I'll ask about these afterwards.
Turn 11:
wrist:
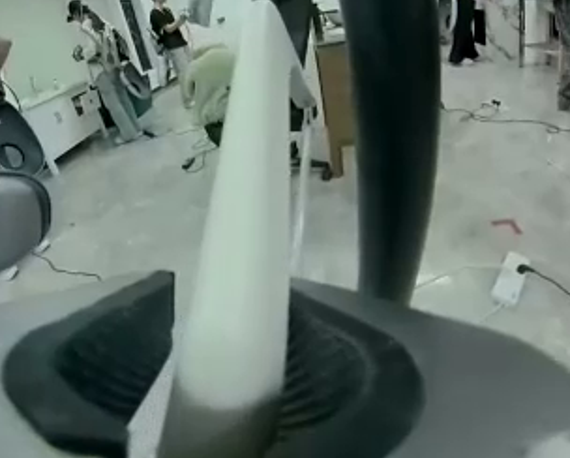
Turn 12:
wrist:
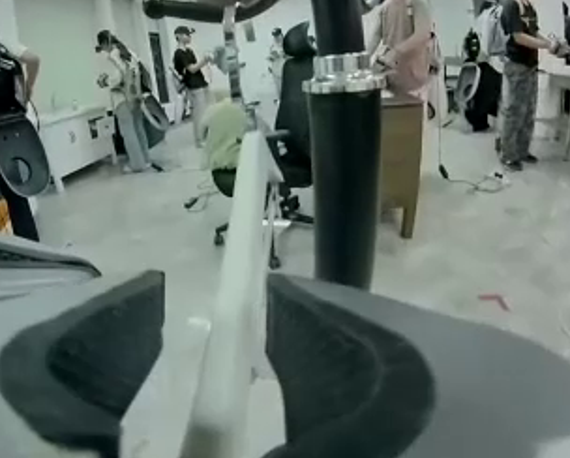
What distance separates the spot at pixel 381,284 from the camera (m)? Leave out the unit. 1.43
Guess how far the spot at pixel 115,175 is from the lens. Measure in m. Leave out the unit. 2.80
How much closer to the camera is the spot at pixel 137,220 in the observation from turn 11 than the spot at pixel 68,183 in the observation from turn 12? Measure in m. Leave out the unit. 1.03
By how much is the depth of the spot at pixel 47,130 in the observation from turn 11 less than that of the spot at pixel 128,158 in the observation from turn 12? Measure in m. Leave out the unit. 0.91
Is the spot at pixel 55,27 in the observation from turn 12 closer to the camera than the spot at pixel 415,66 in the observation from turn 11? no
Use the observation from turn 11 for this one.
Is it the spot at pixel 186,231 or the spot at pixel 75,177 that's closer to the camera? spot at pixel 186,231
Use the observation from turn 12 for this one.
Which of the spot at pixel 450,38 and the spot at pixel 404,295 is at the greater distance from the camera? spot at pixel 450,38
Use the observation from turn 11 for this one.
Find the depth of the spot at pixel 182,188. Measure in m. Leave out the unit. 1.82
